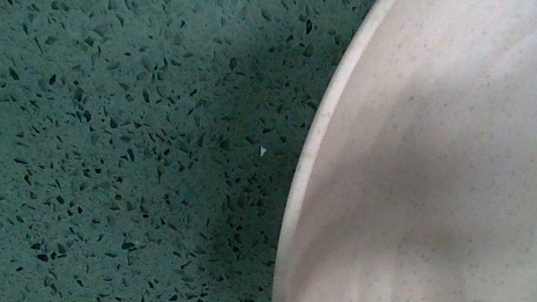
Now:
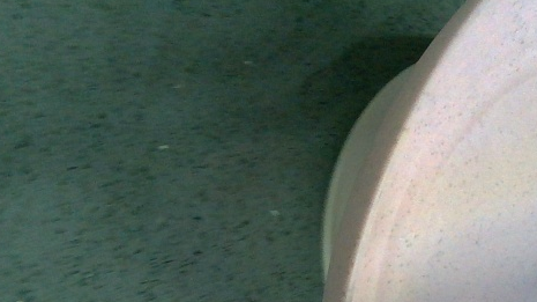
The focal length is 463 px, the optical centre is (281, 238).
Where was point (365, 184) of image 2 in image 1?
moved
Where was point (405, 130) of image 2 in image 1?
moved
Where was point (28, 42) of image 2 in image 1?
out of view
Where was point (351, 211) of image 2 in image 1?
moved
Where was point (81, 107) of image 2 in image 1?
out of view
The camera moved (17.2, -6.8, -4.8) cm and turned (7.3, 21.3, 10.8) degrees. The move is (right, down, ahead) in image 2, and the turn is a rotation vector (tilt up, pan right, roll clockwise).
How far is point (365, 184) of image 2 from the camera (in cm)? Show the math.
Match in image 1: it moved, so can't triangulate
Depth ≈ 8.8 cm
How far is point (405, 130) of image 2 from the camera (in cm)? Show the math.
Match in image 1: it moved, so can't triangulate
Depth ≈ 8.6 cm
